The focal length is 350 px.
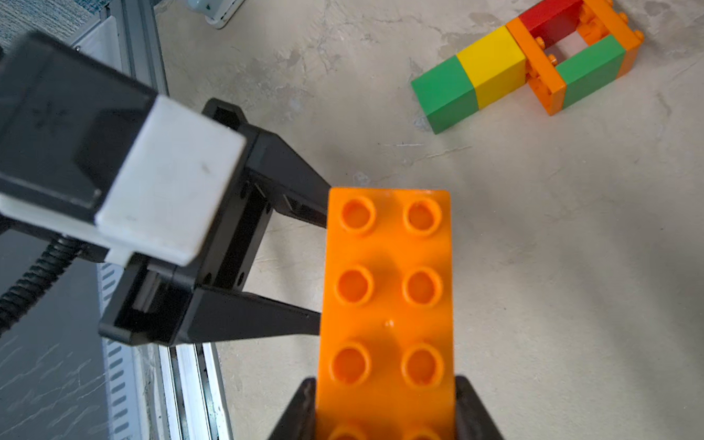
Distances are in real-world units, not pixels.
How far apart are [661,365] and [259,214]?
0.800 ft

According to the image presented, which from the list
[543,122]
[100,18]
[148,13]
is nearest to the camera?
[543,122]

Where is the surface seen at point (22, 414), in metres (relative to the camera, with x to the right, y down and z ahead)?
(-0.340, 0.187, 0.412)

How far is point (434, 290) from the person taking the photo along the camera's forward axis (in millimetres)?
87

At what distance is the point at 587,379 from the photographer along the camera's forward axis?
0.207m

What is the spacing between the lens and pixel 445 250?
89 mm

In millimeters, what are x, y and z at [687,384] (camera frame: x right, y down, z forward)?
(188, 86, 186)

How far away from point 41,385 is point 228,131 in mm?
466

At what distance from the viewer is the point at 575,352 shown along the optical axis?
0.212 m

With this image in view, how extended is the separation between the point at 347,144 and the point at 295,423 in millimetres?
258

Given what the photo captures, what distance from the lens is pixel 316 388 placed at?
0.288 ft

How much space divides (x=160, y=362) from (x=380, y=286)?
33.9 cm

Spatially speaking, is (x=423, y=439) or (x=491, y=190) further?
(x=491, y=190)

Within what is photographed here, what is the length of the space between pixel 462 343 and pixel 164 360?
0.274 meters

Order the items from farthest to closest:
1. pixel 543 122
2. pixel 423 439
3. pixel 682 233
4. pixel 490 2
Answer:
pixel 490 2
pixel 543 122
pixel 682 233
pixel 423 439

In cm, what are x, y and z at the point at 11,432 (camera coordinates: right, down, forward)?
(-34.9, 20.4, 41.2)

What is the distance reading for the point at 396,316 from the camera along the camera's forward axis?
0.285ft

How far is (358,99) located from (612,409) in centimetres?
28.1

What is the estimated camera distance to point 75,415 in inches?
14.97

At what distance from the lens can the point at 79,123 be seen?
8.1cm

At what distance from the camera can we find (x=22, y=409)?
0.413m

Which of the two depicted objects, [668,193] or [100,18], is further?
[100,18]

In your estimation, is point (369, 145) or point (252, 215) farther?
point (369, 145)
